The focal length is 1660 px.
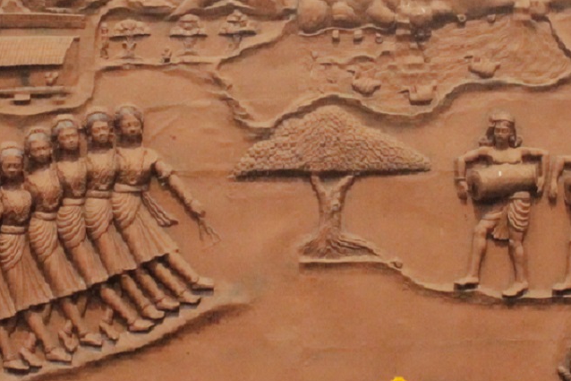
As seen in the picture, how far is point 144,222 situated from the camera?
31.9 feet

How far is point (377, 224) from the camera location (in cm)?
974

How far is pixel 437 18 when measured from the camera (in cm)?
985

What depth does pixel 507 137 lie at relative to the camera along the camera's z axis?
382 inches

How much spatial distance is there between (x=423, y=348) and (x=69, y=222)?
2177mm

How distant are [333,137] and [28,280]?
1.95m

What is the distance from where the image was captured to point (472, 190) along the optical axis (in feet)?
31.9

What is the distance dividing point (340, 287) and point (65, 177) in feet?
5.63

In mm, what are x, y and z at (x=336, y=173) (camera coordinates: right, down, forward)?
(296, -100, 9739)

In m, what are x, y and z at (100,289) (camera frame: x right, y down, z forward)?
(-1.07, 0.57, 9.68)

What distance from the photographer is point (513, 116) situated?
9762 millimetres

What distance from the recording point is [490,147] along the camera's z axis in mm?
9725

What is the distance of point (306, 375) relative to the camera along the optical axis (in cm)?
965

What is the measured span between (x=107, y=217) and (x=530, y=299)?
2.50 meters

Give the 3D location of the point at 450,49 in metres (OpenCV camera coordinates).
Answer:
(0.98, -0.84, 9.86)

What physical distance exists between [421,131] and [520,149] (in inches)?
23.0

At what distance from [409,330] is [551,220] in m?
1.05

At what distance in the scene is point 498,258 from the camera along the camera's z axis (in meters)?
9.74
